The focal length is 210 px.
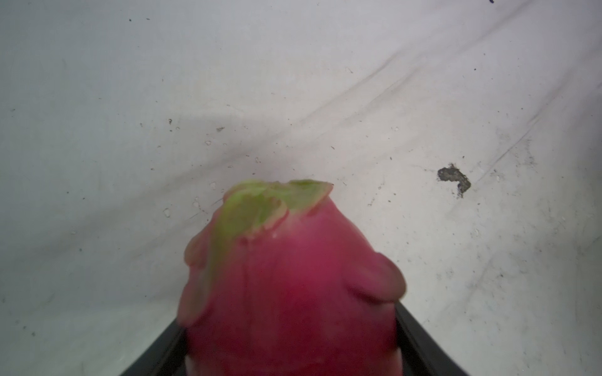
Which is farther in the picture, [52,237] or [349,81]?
[349,81]

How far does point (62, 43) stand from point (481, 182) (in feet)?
1.134

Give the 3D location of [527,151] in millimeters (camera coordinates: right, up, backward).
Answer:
(220, 30, -201)

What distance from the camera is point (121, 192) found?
0.139 m

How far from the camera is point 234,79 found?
0.545ft

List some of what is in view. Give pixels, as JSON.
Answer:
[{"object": "dragon fruit", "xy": [292, 287]}]

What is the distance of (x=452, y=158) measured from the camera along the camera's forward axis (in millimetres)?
186

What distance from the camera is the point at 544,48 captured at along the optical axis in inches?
9.17

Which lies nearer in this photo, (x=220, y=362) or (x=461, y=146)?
(x=220, y=362)

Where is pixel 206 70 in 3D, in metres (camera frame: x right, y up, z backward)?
(-0.071, 0.083, -0.164)

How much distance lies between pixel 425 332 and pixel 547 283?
0.661 feet

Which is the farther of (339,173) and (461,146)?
(461,146)

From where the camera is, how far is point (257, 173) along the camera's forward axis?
15.6cm

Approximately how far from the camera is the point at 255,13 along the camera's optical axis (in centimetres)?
18.1

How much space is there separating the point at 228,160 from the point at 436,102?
0.626 feet

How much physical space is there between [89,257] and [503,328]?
0.297m

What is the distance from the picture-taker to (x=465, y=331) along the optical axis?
0.158m

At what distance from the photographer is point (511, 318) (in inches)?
6.54
